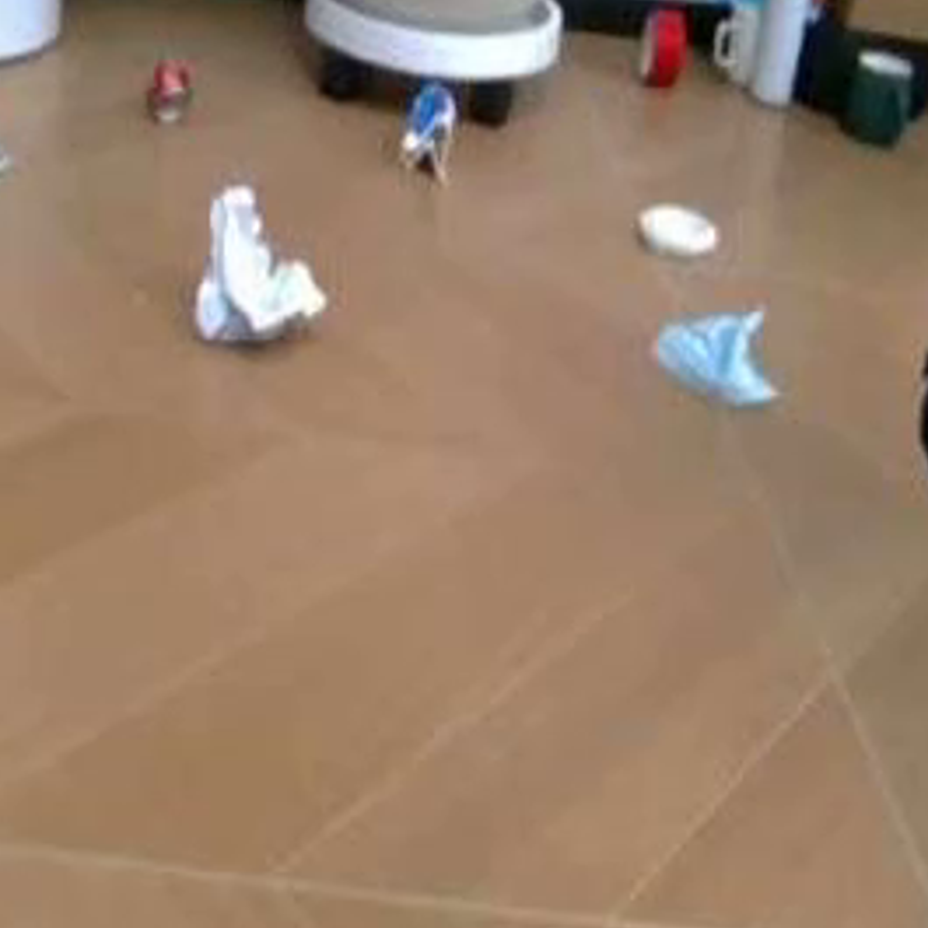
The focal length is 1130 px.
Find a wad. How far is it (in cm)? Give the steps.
Pixel: (250, 271)
Edge pixels: (193, 311), (275, 250)
Size in the image = √((275 - 193)² + (311 - 250)²) = 102 px
Physical size ≈ 10.8 cm
Depth = focal length · physical size / size in the image = 1130 · 10.8 / 102 = 119.6 cm
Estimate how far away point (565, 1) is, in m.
2.10
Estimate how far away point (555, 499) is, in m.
0.97
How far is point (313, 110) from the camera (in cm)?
165.6
